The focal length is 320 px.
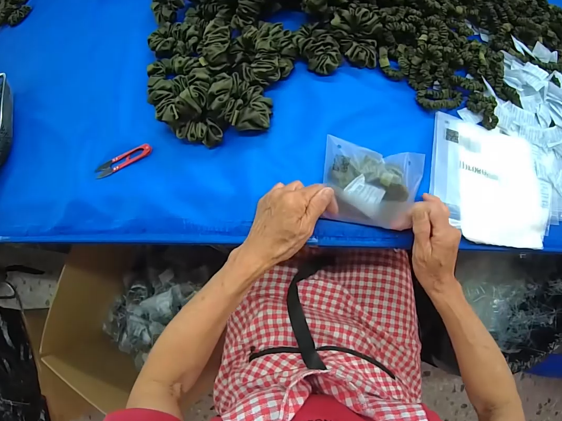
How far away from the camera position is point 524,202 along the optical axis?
40.4 cm

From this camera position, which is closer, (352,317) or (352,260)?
(352,317)

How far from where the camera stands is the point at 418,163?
37.7cm

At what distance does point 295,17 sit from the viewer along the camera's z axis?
0.55 metres

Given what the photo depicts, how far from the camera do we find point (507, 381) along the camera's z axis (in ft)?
0.98

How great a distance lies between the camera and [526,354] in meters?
0.57

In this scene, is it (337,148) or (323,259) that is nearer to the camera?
(337,148)

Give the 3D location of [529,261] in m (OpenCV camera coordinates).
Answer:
(0.798, 0.137, 0.802)

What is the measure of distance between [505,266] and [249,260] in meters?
0.93

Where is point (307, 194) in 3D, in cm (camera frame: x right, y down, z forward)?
(3.0, -1.8, 36.3)

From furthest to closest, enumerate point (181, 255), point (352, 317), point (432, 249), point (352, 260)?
point (181, 255), point (352, 260), point (352, 317), point (432, 249)

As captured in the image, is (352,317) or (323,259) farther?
(323,259)

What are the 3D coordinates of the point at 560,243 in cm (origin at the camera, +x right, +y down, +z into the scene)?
(47.6, 3.5, 39.5)

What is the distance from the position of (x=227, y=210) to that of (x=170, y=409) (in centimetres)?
26.3

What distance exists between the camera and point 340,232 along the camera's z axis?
1.362ft

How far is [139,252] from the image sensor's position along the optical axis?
1.01 m

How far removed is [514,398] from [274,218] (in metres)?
0.40

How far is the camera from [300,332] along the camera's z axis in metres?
0.47

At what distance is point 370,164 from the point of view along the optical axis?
1.243ft

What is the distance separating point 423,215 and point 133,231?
1.275ft

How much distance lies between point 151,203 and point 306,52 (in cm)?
32.1

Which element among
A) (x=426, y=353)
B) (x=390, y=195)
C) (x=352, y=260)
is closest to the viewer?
(x=390, y=195)

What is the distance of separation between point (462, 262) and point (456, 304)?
608 millimetres
